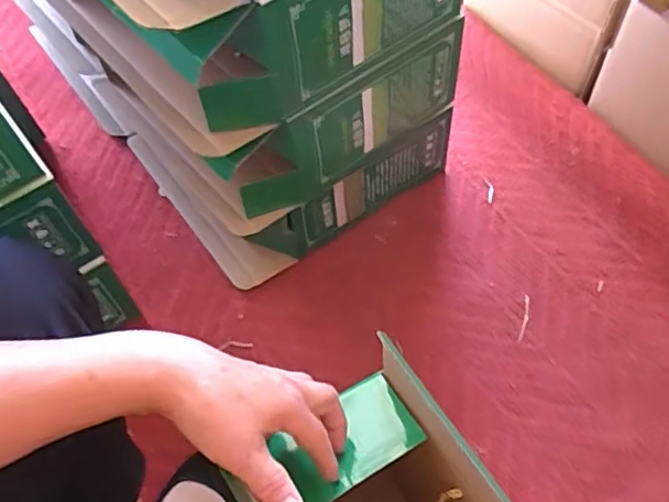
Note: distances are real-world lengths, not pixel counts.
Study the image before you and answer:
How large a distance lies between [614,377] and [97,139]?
2.760ft

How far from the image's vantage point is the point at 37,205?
631mm

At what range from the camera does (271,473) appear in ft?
1.253

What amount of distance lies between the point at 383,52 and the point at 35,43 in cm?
76.9

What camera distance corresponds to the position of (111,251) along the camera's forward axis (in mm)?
954

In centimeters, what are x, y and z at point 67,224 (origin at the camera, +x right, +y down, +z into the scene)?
(-26.7, -2.7, 66.5)

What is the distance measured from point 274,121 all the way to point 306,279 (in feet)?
0.915

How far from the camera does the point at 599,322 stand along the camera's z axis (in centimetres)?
80.6

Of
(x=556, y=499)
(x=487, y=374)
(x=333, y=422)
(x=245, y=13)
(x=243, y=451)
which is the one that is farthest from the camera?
(x=487, y=374)

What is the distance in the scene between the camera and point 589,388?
2.501 ft

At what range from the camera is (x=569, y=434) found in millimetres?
731

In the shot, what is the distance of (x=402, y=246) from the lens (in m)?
0.892

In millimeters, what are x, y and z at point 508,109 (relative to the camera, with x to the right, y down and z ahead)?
(278, -225, 983)

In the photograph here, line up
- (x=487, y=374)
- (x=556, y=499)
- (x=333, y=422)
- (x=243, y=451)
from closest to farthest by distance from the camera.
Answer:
1. (x=243, y=451)
2. (x=333, y=422)
3. (x=556, y=499)
4. (x=487, y=374)

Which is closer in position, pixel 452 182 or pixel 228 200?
pixel 228 200

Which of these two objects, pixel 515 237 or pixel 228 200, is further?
pixel 515 237

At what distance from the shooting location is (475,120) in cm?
102.2

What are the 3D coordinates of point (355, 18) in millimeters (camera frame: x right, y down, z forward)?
(22, -226, 617)

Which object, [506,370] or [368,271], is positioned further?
[368,271]

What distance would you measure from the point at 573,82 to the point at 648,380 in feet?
1.498

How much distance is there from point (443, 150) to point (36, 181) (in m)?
0.570

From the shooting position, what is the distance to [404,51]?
0.709m

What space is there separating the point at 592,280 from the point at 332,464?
54.7cm
